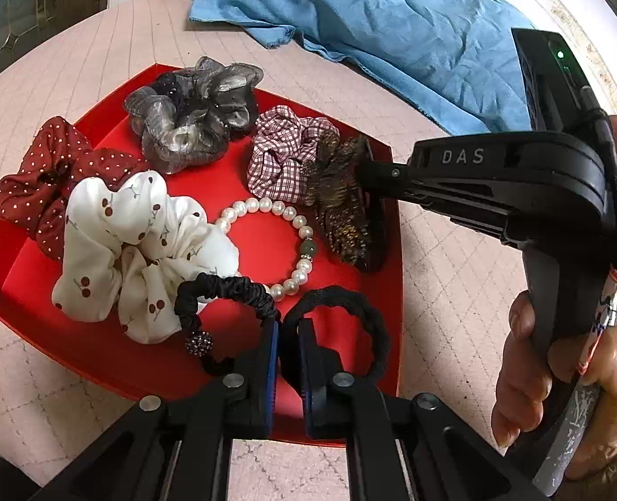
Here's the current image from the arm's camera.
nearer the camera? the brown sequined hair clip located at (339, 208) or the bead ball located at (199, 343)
The bead ball, it seems.
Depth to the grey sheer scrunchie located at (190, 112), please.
The camera is 15.2 centimetres from the grey sheer scrunchie located at (190, 112).
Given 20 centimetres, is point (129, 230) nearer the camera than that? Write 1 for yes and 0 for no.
1
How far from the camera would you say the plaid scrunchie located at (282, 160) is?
The depth is 17.5 centimetres.
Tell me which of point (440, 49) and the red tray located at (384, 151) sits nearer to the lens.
The red tray located at (384, 151).
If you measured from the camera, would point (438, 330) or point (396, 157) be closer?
The closer one is point (438, 330).
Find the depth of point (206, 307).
Close to 13.3 centimetres.
